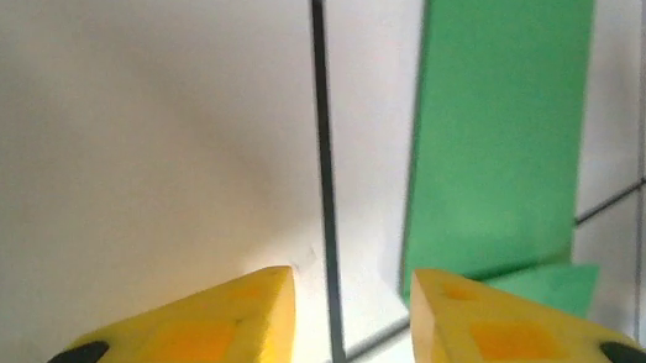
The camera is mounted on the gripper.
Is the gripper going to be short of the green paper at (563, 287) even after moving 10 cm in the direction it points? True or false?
False.

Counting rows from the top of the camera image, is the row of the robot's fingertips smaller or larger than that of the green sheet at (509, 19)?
The row number is larger for the robot's fingertips.

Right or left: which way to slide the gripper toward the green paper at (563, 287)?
Right, as far as I can tell.

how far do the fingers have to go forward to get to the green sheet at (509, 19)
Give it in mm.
That'd be 84 mm.

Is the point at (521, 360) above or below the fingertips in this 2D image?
In the 2D image, the point at (521, 360) is below the fingertips.

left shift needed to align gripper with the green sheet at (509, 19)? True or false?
False.

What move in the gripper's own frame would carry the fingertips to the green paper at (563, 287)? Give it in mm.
Go 83 mm right, 71 mm down and 70 mm forward.

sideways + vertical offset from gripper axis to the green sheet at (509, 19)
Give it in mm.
It's 51 mm right and 30 mm up.

